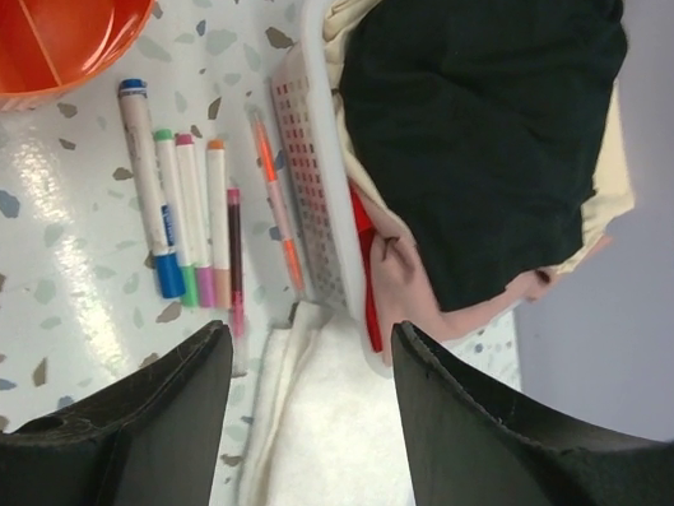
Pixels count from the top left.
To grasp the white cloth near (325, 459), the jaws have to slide right.
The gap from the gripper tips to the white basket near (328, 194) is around 16.3 cm.
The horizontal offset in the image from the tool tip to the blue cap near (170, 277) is 9.7 cm to the left.
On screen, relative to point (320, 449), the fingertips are higher.
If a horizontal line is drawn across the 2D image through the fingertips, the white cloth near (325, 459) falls below it.
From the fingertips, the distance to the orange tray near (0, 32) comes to 23.2 cm.
